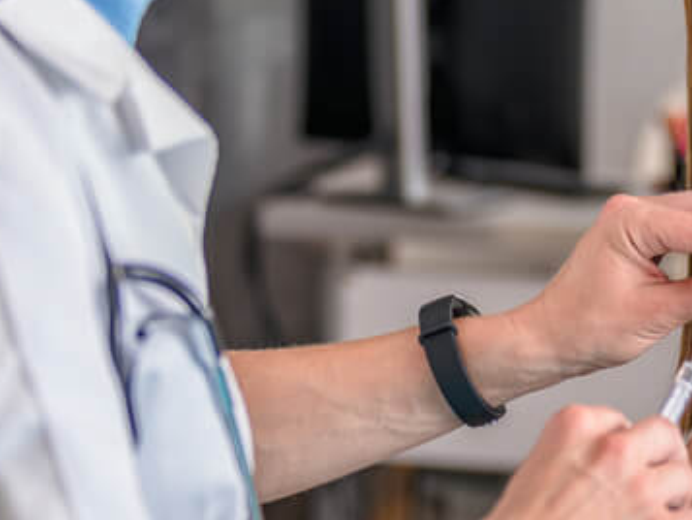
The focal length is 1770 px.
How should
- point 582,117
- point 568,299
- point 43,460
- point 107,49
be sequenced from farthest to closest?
point 582,117 > point 568,299 > point 107,49 > point 43,460

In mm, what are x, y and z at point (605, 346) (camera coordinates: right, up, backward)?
(186, -62, -1265)

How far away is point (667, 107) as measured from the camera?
3552 millimetres

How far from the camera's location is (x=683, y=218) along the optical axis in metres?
1.17

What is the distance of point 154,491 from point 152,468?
0.04 feet

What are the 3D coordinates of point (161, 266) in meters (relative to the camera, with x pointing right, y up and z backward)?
(-0.09, 0.00, -0.90)

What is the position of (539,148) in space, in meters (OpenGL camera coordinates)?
(0.35, 0.20, -3.21)

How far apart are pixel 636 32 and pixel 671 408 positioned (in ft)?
10.3

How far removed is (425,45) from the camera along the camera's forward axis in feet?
10.6

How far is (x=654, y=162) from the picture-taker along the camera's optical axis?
11.3 feet

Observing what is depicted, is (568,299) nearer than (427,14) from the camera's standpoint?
Yes

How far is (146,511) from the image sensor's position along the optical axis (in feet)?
2.71

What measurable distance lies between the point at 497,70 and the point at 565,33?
0.15 m

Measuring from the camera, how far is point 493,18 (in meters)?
3.15

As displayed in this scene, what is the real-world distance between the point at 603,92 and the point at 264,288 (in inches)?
42.1

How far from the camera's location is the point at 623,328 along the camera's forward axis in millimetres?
1253

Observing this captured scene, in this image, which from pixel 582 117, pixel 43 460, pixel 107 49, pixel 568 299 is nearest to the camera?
pixel 43 460

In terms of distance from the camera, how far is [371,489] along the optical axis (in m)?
3.63

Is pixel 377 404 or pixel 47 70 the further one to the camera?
pixel 377 404

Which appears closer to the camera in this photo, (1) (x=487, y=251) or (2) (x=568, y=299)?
(2) (x=568, y=299)

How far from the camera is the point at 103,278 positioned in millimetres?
836

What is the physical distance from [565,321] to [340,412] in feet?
0.58

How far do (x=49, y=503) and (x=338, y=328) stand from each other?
2.63m
